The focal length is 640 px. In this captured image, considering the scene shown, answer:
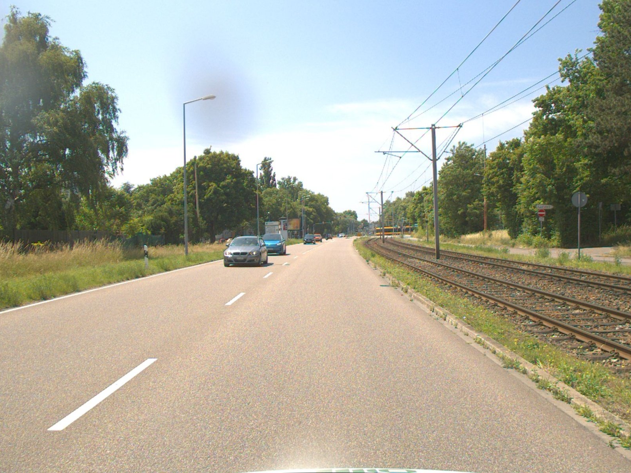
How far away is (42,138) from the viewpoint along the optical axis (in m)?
42.5

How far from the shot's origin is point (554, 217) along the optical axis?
50876 millimetres

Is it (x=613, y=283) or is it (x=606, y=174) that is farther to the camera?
(x=606, y=174)

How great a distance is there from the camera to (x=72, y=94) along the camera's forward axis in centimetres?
3730

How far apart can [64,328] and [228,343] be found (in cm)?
320

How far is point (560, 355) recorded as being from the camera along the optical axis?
300 inches

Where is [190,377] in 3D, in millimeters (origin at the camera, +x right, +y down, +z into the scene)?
(-1326, 1426, 6814)

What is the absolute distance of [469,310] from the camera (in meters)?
11.7

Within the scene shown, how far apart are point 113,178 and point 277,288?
30.6 metres

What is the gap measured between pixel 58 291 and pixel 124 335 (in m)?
7.53

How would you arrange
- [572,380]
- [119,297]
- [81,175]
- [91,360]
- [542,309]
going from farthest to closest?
1. [81,175]
2. [119,297]
3. [542,309]
4. [91,360]
5. [572,380]

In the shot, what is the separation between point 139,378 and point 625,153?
3926 cm

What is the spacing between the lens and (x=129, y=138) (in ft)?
129

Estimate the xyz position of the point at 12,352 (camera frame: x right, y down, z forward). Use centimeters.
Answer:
(-392, 143, 834)

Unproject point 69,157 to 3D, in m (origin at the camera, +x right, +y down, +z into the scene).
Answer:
(-13.94, -4.27, 36.42)

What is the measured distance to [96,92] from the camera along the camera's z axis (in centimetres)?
3941

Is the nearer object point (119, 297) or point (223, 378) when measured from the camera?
point (223, 378)

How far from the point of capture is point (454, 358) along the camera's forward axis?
25.4 feet

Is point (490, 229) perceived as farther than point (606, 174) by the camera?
Yes

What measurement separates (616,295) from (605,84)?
24.3 m

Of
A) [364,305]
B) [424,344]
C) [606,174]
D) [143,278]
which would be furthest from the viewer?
[606,174]

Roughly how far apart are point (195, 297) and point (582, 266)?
15.3 metres

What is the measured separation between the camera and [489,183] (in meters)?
62.5
